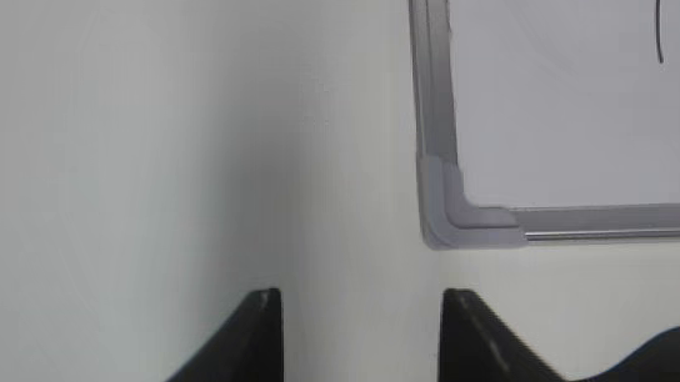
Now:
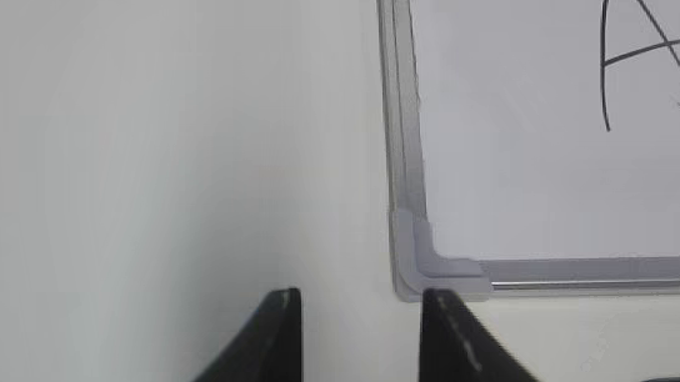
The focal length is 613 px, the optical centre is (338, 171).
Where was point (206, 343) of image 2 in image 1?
[232, 296]
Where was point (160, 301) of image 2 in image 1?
[183, 253]
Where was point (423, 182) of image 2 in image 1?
[453, 125]
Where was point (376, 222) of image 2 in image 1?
[404, 169]
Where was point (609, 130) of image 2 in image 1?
[661, 63]
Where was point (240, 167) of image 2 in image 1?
[258, 110]
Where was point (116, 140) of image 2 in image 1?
[125, 81]
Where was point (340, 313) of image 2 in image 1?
[367, 265]
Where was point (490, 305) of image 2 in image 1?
[523, 252]
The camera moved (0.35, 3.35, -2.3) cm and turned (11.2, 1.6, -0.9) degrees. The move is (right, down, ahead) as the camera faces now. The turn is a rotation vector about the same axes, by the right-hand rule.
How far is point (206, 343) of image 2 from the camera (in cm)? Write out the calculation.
Same point in image 1: (232, 296)
Lens distortion: small
Without the rotation = (232, 296) rotated by (-11.2, -1.6, 0.9) degrees = (204, 427)
Disparity in y = 427 − 343 = 84 px
Pixels from centre = 427 − 171 = 256 px
Depth = (focal length × move down − pixels from centre × move ahead) / disparity = (613 × 3.35 − 256 × (-2.3)) / 84 = (2053.55 − (-588.8)) / 84 = 2642.35 / 84 = 31.5 cm
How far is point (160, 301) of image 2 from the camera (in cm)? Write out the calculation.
Same point in image 1: (183, 253)
Lens distortion: small
Without the rotation = (183, 253) rotated by (-11.2, -1.6, 0.9) degrees = (155, 378)
Disparity in y = 378 − 301 = 77 px
Pixels from centre = 378 − 171 = 207 px
Depth = (focal length × move down − pixels from centre × move ahead) / disparity = (613 × 3.35 − 207 × (-2.3)) / 77 = (2053.55 − (-476.1)) / 77 = 2529.65 / 77 = 32.9 cm
